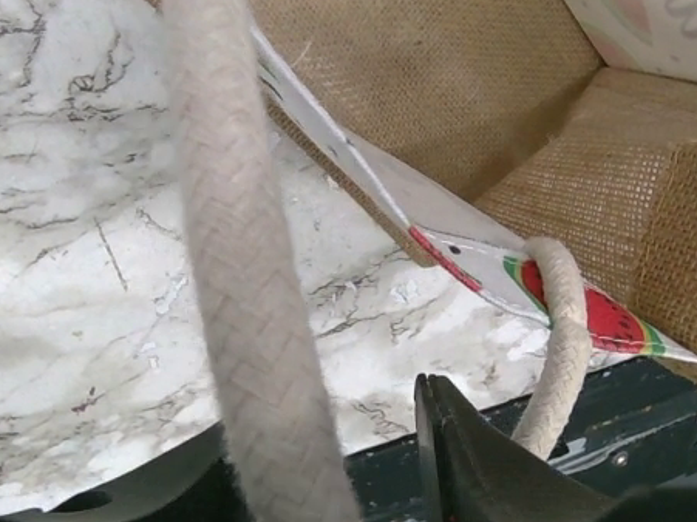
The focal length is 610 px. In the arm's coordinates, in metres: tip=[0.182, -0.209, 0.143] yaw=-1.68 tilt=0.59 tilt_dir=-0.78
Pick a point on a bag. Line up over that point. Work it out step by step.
Bag: pixel (439, 48)
Going straight down, the gripper lands at: (249, 240)
Error right in the picture ~ 0.086 m
Error up in the picture ~ 0.074 m
Picture right, in the arm's axes = (cos(yaw), sin(yaw)) = (cos(-1.68), sin(-1.68)) = (-0.109, -0.994)
Picture up, in the arm's axes = (-sin(yaw), cos(yaw)) = (0.994, -0.109)
Move = error right * picture right + error up * picture up = 0.086 * (-0.109, -0.994) + 0.074 * (0.994, -0.109) = (0.064, -0.094) m
New position = tip + move = (0.182, -0.209) + (0.064, -0.094) = (0.246, -0.303) m
Distance to move = sqrt(0.064**2 + (-0.094)**2) = 0.114 m
Lined up before moving (within 0.02 m)? 0.114 >= 0.02, so no
